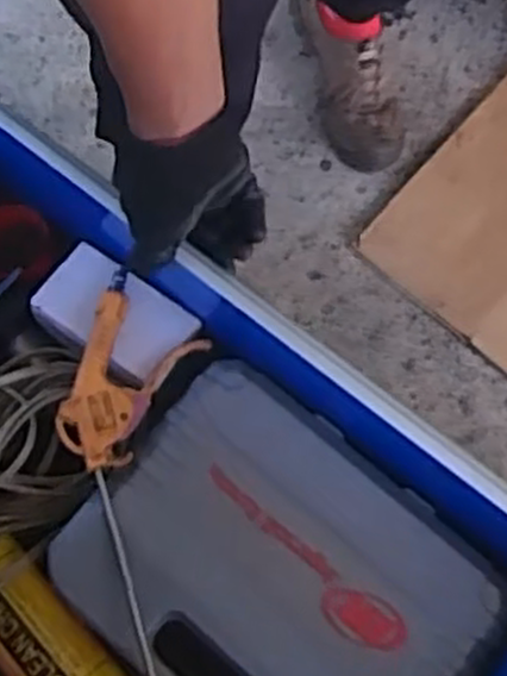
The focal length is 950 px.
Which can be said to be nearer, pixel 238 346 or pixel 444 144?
pixel 238 346

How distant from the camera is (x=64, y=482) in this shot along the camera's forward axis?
0.728 metres

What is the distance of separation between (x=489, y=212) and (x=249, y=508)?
713mm

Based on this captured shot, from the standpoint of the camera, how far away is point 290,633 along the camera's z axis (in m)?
0.656

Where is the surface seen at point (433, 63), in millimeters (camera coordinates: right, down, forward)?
(256, -390, 1328)

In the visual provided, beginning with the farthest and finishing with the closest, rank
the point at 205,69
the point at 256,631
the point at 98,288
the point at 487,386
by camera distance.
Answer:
the point at 487,386 → the point at 98,288 → the point at 256,631 → the point at 205,69

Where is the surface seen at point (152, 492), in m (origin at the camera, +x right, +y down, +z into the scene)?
(-0.070, 0.105, 0.672)

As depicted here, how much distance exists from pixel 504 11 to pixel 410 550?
0.938 m

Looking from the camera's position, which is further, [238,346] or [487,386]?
[487,386]

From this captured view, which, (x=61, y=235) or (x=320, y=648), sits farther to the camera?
(x=61, y=235)

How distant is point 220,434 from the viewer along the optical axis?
69.3 cm

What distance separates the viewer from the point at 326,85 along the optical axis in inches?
49.87

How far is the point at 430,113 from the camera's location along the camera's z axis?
4.250 feet

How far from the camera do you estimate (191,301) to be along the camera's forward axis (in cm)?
74.5

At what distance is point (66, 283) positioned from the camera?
0.735 m

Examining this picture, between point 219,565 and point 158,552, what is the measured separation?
4.2cm

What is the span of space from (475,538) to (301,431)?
0.139 metres

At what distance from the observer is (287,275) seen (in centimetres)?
122.4

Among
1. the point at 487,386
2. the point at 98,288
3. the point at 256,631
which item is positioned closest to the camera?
the point at 256,631

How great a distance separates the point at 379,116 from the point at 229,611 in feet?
2.515

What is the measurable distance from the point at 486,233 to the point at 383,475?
62.1 centimetres

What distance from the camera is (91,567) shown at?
66.6cm

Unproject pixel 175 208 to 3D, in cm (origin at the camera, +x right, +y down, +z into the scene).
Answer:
(-5.1, -8.5, 61.5)
